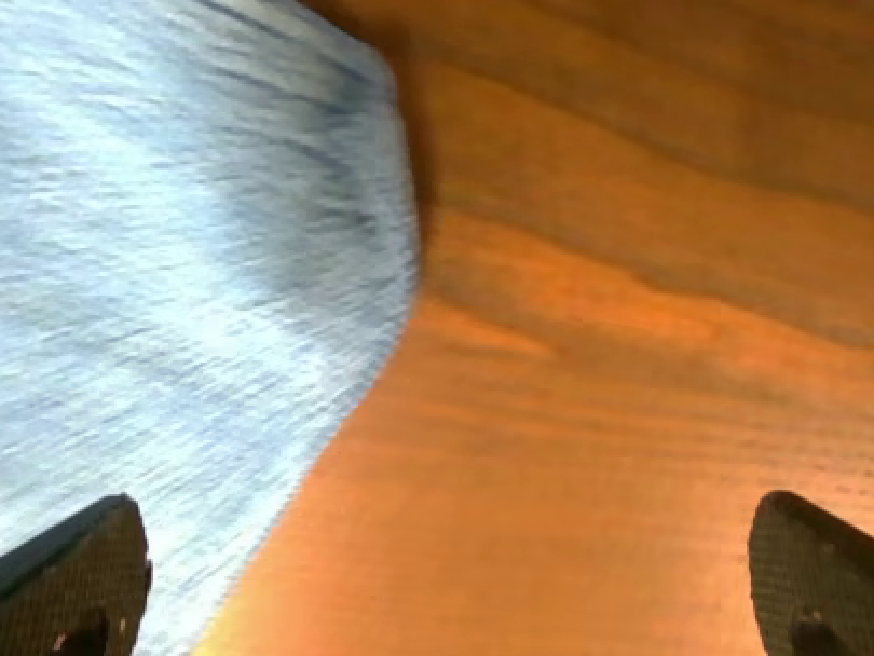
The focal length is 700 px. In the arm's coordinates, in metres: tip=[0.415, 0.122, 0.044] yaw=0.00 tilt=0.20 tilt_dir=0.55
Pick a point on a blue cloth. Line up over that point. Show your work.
Blue cloth: at (87, 221)
Spot straight below the gripper: (393, 368)
Gap right in the image ≈ -0.056 m
Gap up in the image ≈ 0.034 m
Image right, in the arm's axes = (cos(yaw), sin(yaw)) = (cos(0.00), sin(0.00)) = (1.000, 0.000)
Image up, in the arm's axes = (-sin(yaw), cos(yaw)) = (0.000, 1.000)
Move = gap right × image right + gap up × image up = -0.056 × (1.000, 0.000) + 0.034 × (0.000, 1.000) = (-0.056, 0.034) m
Target = tip + move = (0.415, 0.122) + (-0.056, 0.034) = (0.359, 0.156) m
Distance to move = √((-0.056)² + 0.034²) = 0.066 m
Lined up before moving (within 0.02 m)? 0.066 ≥ 0.02, so no
